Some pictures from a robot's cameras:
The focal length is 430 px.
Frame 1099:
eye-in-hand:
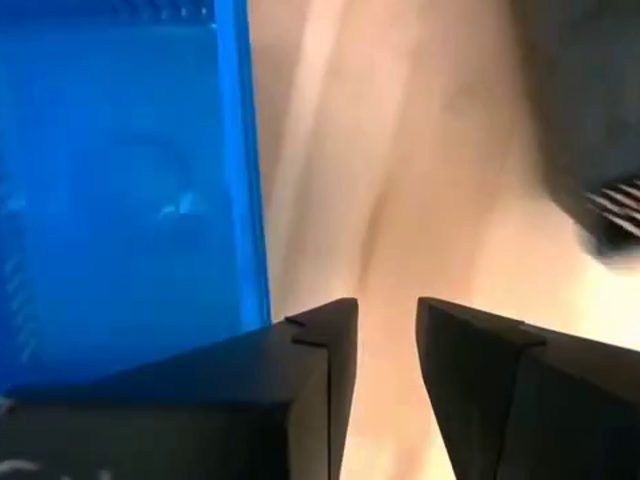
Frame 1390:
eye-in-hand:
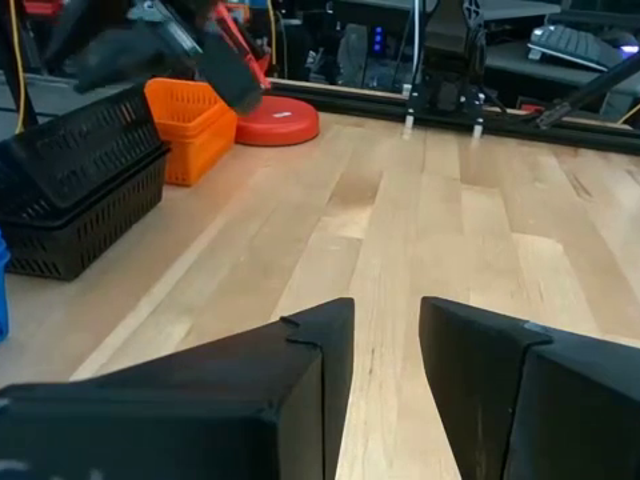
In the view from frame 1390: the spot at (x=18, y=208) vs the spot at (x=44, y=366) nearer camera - The spot at (x=44, y=366).
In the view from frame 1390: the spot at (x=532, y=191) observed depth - 512 millimeters.
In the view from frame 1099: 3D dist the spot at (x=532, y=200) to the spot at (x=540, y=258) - 27 millimeters.
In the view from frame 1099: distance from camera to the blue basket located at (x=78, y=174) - 192 millimeters.
